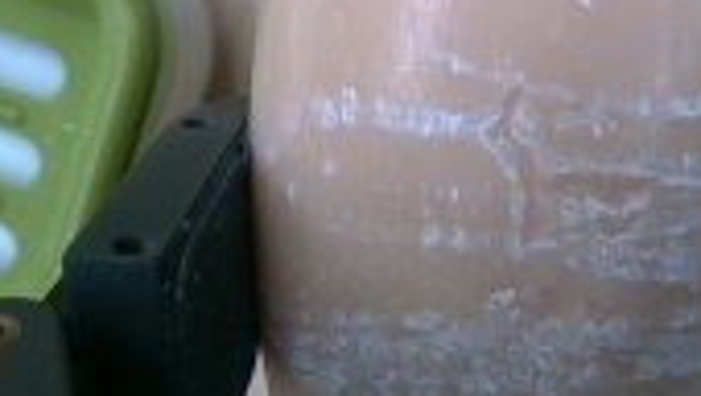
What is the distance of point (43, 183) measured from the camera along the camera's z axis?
6.75 inches

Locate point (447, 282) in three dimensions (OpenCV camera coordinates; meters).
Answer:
(0.008, 0.007, 0.071)

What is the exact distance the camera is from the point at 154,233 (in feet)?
0.235

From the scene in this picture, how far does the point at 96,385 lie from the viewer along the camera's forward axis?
73mm

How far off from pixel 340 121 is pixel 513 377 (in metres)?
0.025

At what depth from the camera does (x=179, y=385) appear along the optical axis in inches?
2.81

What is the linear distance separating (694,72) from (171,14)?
9.5 centimetres

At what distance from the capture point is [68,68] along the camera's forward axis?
167 mm

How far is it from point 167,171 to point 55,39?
95mm

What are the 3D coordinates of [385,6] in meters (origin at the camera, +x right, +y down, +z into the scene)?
(0.003, -0.015, 0.071)

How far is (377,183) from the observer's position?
0.072 metres

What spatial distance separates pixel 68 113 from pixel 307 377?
0.345ft

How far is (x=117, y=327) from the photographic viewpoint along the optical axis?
0.231 ft

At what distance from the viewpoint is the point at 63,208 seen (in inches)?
5.68

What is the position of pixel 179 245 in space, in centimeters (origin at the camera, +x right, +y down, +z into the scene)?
(-1.3, 0.4, 7.2)

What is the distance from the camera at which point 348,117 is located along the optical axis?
0.238ft
